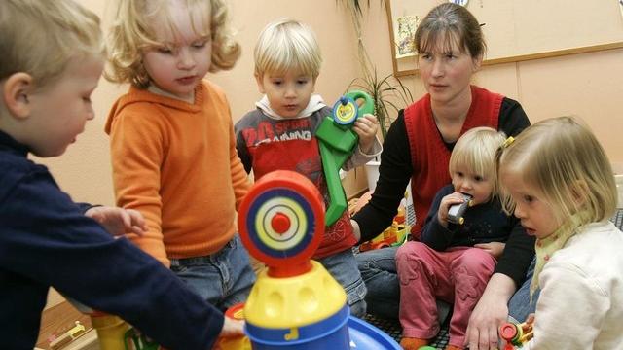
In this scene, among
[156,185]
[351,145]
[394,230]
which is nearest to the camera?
[156,185]

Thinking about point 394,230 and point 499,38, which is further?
point 499,38

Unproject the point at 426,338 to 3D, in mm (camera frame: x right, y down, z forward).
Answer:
(277, 393, 1300)

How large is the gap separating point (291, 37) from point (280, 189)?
0.62 m

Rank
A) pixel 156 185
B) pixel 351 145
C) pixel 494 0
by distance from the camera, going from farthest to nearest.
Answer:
pixel 494 0 → pixel 351 145 → pixel 156 185

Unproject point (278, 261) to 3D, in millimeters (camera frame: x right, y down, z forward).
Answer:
(-38, 101, 633)

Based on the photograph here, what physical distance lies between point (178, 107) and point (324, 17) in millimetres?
1681

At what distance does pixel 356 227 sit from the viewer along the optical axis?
142 cm

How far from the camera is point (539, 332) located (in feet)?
2.67

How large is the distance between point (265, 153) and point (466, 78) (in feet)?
1.77

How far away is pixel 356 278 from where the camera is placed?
50.6 inches

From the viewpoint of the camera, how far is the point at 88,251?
59cm

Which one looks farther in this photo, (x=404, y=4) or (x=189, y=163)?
(x=404, y=4)

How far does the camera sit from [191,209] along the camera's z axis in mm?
917

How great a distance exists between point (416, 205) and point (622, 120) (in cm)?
122

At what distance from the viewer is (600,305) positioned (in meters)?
0.77

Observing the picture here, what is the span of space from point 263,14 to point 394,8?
0.77 m

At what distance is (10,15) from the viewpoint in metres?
0.59

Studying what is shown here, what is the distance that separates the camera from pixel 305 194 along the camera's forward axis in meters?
0.62

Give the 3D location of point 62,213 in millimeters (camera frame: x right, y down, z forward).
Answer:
(-269, 42, 585)

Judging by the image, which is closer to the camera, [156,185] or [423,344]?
[156,185]

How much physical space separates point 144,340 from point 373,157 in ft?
2.15

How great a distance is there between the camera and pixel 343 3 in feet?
8.46
